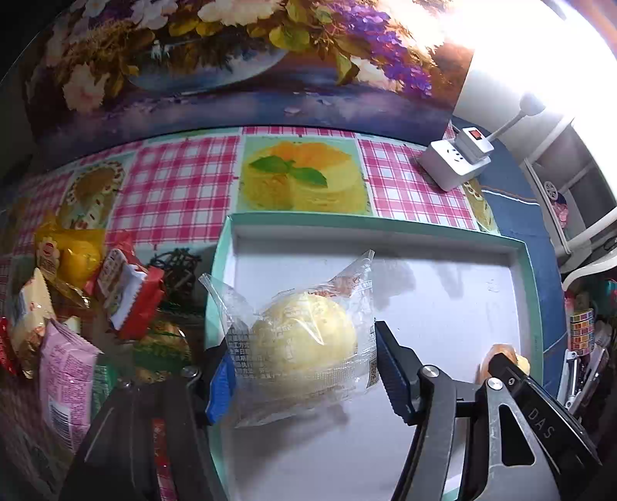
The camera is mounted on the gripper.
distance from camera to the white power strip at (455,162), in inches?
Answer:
Approx. 8 inches
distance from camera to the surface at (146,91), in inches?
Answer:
Approx. 6 inches
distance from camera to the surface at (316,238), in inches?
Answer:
Approx. 7 inches
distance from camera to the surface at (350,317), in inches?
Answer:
Approx. 4 inches
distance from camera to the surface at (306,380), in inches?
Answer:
Approx. 3 inches
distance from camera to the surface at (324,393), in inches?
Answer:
Approx. 4 inches
